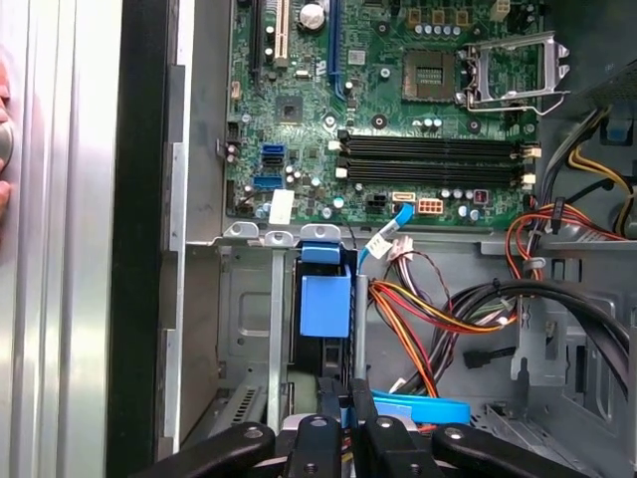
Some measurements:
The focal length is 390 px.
**Question:** Distance from camera to the spot at pixel [370, 276] minus distance to the spot at pixel [186, 370]: what is it (cm)? A rough figure will do.
**Answer:** 9 centimetres

**Question:** How far back is the spot at pixel [149, 250] relative to the spot at pixel [241, 459], as seen by the camera (cm)? A rough figure will do.
**Answer:** 6 centimetres

**Question:** Find the distance between the spot at pixel [496, 407] and the camera. (Unit: cm) A rough figure will do.
**Answer:** 31 centimetres

**Question:** From the camera, how far is the spot at pixel [125, 399] (cm)? A rough figure will do.
**Answer:** 15 centimetres

**Question:** how about the spot at pixel [41, 96], is it farther than 15 centimetres from the camera
**Answer:** yes

